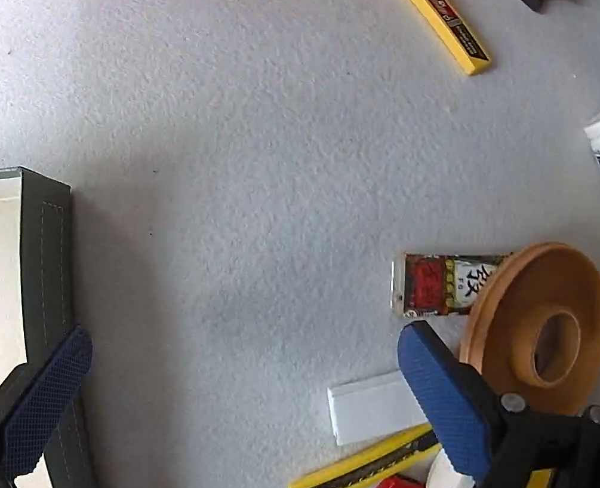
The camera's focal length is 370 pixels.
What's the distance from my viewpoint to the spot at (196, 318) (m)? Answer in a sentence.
It's about 0.253 metres away.

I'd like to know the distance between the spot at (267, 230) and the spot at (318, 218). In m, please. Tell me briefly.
approx 0.038 metres

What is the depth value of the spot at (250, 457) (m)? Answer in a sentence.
The spot at (250, 457) sits about 0.253 metres away.

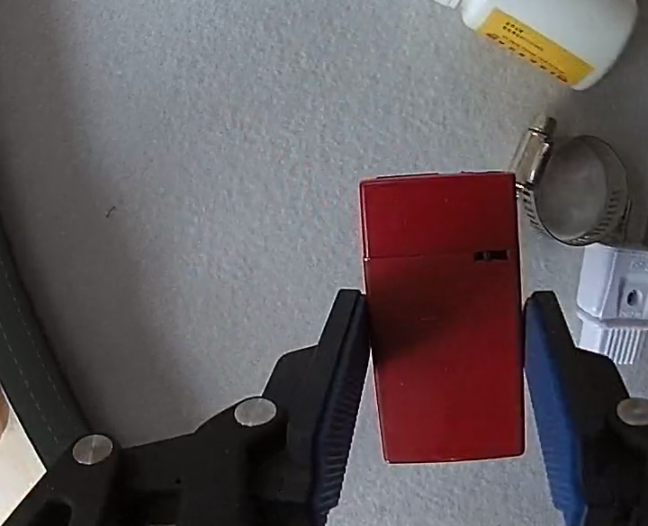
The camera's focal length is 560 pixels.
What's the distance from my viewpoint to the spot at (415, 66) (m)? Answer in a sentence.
It's about 0.184 metres away.

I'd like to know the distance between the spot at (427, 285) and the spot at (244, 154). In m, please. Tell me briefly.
approx 0.099 metres

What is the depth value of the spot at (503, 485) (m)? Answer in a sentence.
The spot at (503, 485) sits about 0.214 metres away.

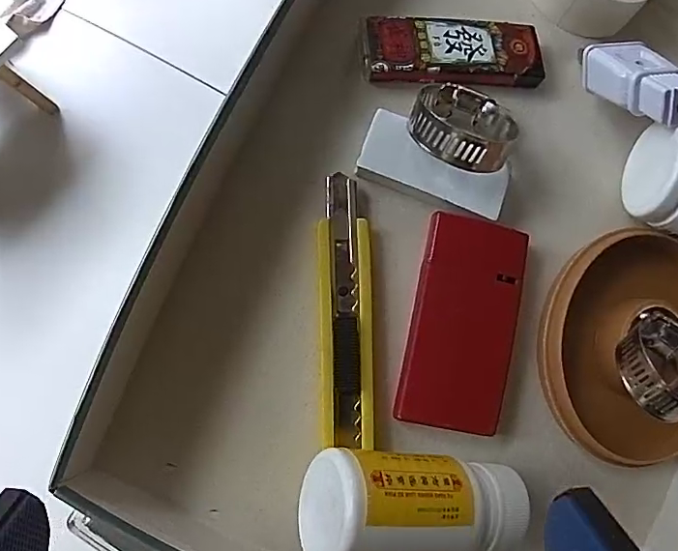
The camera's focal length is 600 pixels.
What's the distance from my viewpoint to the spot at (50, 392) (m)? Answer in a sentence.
It's about 0.683 metres away.

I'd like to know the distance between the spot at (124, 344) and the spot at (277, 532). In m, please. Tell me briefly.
approx 0.078 metres

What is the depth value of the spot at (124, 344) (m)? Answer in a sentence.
The spot at (124, 344) sits about 0.162 metres away.

